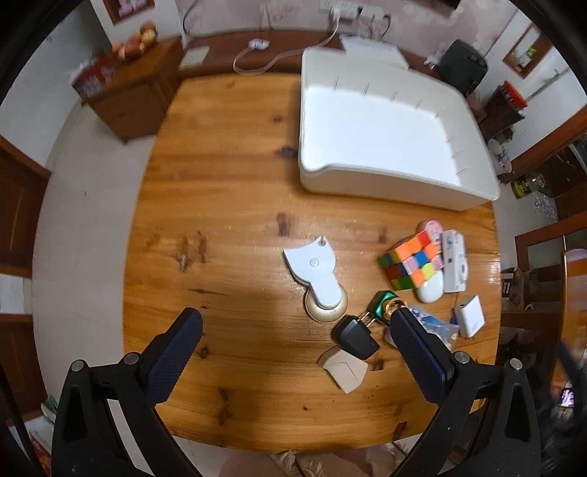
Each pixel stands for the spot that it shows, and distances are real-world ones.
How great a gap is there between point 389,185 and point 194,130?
29.2 cm

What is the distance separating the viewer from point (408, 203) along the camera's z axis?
0.956ft

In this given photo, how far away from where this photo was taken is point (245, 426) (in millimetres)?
221

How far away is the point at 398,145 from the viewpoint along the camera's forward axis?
30.9 centimetres

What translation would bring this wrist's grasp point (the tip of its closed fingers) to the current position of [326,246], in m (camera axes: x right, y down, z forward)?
(0.036, -0.033, 0.119)

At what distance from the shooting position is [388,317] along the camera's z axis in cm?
22.8

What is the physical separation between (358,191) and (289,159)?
0.338 ft

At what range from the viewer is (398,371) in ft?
0.809

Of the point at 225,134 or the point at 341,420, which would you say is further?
the point at 225,134

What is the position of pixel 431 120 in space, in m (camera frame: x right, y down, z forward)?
(0.267, -0.243, 0.330)

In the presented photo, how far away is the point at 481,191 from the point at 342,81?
0.291 m

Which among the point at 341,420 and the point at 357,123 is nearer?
the point at 341,420

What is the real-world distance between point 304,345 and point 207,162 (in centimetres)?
27.2

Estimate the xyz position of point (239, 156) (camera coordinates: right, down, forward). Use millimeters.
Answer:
(-76, -122, 288)

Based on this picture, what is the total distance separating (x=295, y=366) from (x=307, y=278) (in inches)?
4.40

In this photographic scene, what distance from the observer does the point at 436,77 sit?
29.95 inches

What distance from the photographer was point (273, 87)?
31.9 cm

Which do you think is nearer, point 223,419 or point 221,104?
point 223,419

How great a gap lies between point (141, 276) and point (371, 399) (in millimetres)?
350

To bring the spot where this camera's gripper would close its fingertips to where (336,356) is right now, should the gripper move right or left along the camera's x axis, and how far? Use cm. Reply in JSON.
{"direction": "right", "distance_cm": 4.7}

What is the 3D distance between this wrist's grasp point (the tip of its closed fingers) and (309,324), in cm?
13.7

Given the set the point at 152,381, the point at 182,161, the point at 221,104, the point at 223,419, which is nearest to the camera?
the point at 152,381

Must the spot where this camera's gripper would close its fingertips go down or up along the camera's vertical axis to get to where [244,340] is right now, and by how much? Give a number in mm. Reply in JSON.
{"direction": "down", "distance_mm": 78}

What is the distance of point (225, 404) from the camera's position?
0.742ft

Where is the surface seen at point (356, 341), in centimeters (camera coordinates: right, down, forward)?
(7.0, 10.9, 23.1)

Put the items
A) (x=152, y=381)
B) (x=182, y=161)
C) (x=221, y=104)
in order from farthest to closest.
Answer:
(x=221, y=104) > (x=182, y=161) > (x=152, y=381)

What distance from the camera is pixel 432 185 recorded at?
22.0cm
